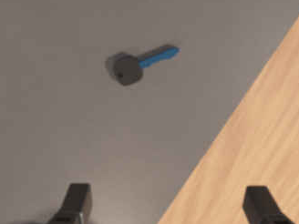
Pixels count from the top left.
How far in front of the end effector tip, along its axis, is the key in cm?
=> 9.7 centimetres
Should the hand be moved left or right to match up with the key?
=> left
